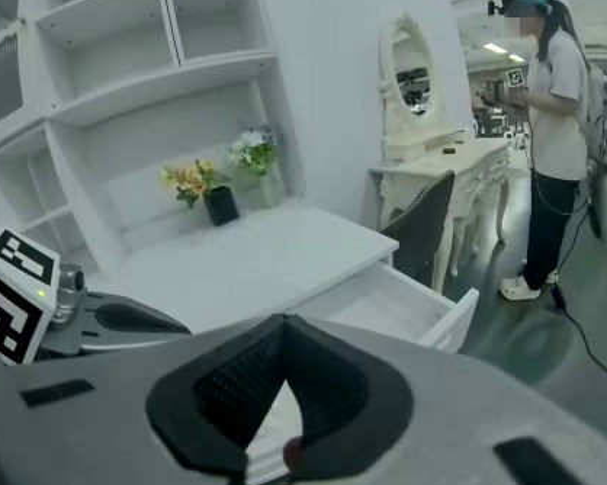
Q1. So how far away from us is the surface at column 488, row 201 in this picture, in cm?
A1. I'd say 186.4 cm.

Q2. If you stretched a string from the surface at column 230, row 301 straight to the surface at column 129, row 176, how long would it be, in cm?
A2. It's about 65.5 cm.

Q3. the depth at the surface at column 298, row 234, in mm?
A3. Roughly 601 mm from the viewpoint.

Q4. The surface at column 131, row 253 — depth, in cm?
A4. 70.8 cm, roughly.

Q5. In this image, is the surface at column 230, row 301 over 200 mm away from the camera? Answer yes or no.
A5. Yes.

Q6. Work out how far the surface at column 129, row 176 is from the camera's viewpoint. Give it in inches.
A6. I'd say 25.5 in.

